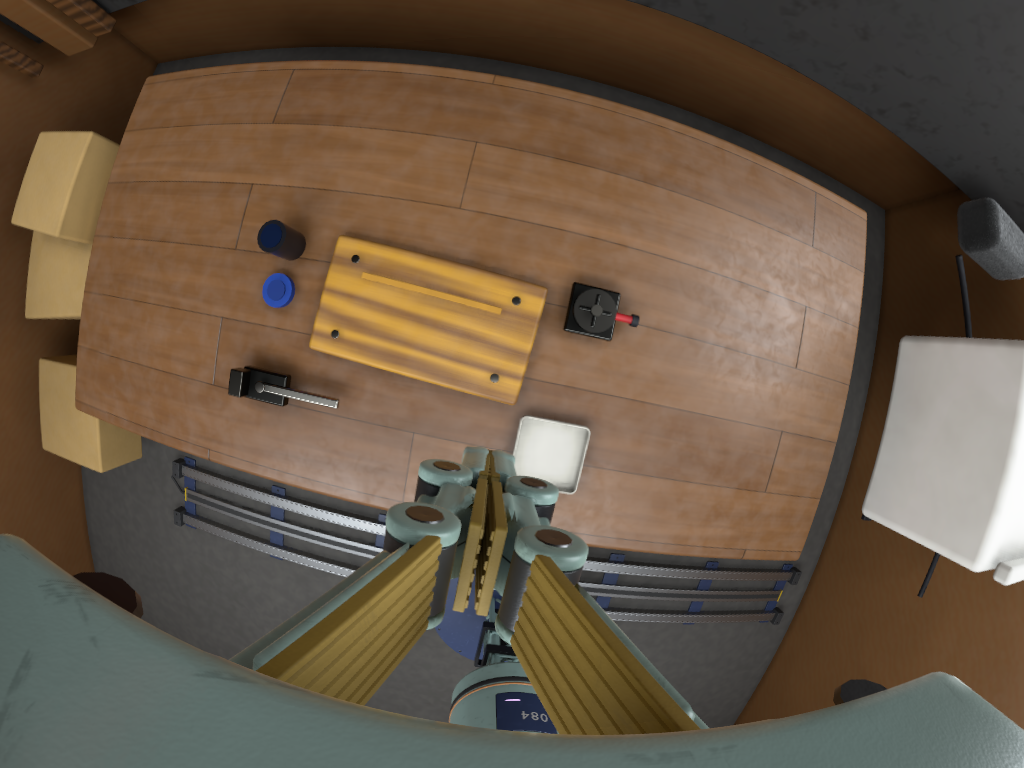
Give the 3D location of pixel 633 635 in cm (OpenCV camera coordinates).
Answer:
(52.7, 109.0, 165.6)

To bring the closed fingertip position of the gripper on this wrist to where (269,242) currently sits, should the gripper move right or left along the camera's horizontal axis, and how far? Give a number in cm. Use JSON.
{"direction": "left", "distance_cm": 40.6}

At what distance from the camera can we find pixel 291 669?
0.049 metres

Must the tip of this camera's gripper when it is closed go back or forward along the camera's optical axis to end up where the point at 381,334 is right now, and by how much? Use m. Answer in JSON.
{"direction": "forward", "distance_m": 0.565}

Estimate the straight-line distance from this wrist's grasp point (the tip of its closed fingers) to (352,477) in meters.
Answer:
0.686

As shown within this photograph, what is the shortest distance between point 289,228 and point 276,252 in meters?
0.050

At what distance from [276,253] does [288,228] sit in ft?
0.160

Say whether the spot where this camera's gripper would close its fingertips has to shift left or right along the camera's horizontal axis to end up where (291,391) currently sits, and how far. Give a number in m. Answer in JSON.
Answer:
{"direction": "left", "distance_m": 0.387}

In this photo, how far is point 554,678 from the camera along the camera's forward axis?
3.42 inches

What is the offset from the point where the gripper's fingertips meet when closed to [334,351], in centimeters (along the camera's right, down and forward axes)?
(-30.9, -10.8, 56.4)

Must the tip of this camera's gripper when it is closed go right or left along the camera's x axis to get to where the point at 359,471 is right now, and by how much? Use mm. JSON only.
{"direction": "left", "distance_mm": 278}

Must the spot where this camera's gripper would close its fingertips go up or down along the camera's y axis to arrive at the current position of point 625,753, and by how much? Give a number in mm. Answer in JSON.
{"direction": "up", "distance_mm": 22}

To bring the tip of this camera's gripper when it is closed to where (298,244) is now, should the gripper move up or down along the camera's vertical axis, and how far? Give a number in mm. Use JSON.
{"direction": "up", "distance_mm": 305}

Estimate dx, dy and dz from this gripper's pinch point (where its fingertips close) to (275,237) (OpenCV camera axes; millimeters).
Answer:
(-395, -302, 466)

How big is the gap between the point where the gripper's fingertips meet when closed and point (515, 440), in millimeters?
617

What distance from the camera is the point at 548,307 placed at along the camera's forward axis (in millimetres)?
787

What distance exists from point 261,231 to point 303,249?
0.099 metres

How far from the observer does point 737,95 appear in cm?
122.8

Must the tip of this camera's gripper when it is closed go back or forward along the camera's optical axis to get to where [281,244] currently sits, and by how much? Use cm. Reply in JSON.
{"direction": "forward", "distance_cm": 47.0}

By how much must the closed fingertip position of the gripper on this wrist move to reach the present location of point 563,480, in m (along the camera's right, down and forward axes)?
(0.110, 0.133, 0.623)
